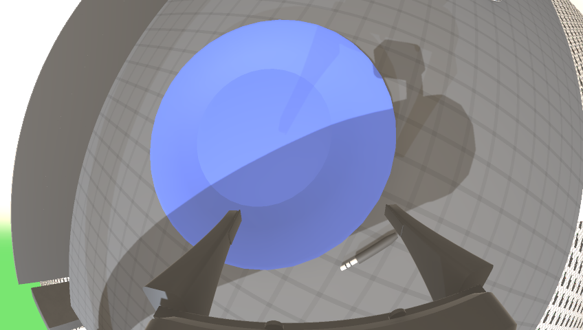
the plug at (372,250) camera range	14.1 centimetres
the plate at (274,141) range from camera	17.1 centimetres
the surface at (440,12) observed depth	16.0 centimetres
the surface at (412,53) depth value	16.2 centimetres
